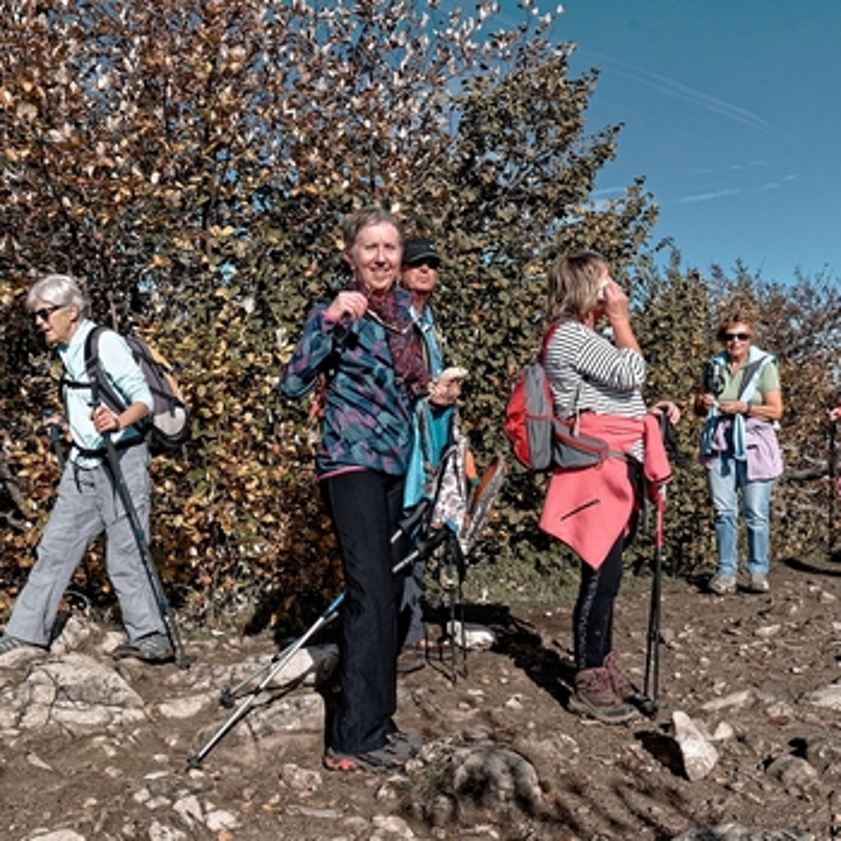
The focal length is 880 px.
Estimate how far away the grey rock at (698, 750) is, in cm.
362.3
